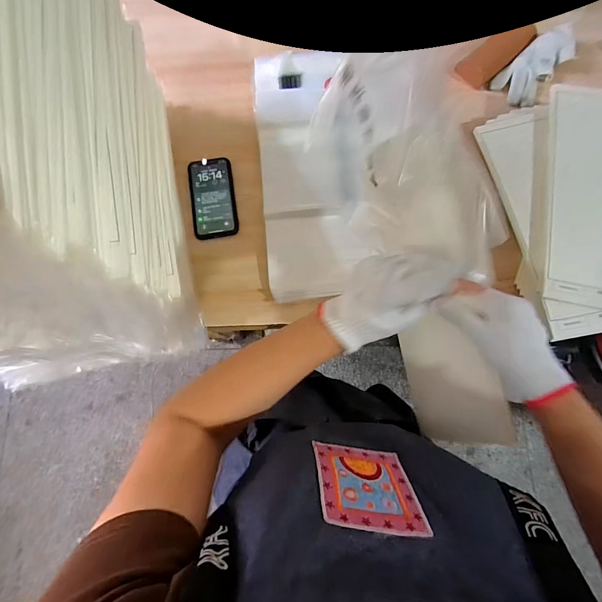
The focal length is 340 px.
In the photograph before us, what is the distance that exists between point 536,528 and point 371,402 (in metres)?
0.305

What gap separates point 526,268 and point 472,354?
0.824 ft

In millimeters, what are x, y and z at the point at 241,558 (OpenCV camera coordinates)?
(-36, 154, 205)

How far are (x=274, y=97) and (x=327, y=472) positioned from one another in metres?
0.635

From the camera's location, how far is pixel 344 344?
0.348m

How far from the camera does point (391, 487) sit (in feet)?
0.911

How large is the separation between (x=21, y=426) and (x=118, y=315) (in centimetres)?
144.1

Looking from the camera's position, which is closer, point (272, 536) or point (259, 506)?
point (272, 536)

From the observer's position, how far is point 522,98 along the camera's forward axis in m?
0.630

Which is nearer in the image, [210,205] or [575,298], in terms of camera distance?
[575,298]

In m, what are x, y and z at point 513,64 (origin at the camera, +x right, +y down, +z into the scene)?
(0.396, -0.441, 0.640)

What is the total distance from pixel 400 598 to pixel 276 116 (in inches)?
26.80

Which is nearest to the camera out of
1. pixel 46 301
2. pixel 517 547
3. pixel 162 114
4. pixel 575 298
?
pixel 46 301

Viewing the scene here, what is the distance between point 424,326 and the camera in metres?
0.426

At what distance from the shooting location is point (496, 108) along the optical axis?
63.3 cm

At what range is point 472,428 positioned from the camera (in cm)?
41.3

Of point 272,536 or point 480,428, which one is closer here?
point 272,536

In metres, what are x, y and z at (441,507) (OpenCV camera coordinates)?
(0.110, 0.161, 0.269)

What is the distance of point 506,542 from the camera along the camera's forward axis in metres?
0.244

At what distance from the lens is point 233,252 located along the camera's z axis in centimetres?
59.3

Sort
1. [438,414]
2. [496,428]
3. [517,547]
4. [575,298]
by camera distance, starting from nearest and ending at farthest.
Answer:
[517,547], [496,428], [438,414], [575,298]

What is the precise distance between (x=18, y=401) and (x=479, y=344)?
1634 mm

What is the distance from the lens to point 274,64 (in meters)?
0.640
